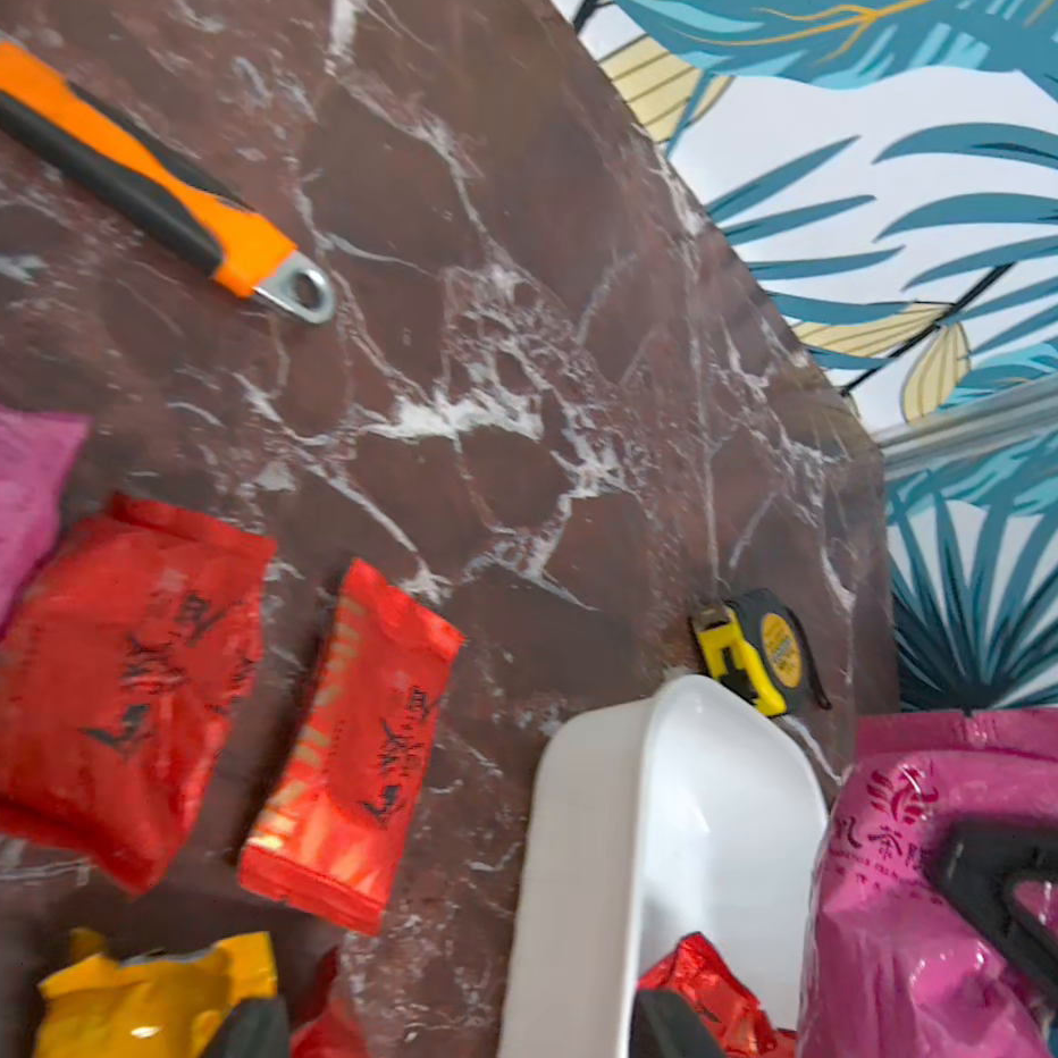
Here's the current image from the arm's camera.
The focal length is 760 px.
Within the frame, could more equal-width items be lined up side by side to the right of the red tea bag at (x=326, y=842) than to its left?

Yes

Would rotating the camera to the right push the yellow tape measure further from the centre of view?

No

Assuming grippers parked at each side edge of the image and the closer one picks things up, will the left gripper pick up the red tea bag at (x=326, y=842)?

Yes

